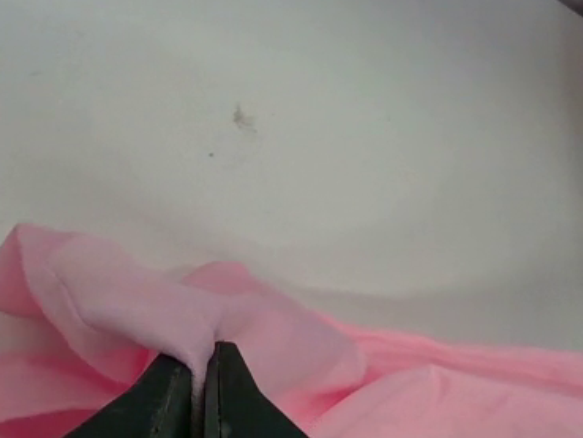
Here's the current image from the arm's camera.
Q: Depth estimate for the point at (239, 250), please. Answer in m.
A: About 0.377m
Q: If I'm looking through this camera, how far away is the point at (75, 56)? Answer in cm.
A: About 33.8cm
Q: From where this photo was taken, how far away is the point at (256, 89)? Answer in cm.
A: About 41.6cm
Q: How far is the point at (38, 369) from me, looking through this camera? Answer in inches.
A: About 10.6in
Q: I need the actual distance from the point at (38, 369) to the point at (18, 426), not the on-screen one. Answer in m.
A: About 0.029m
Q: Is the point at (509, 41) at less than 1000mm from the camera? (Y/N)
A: Y
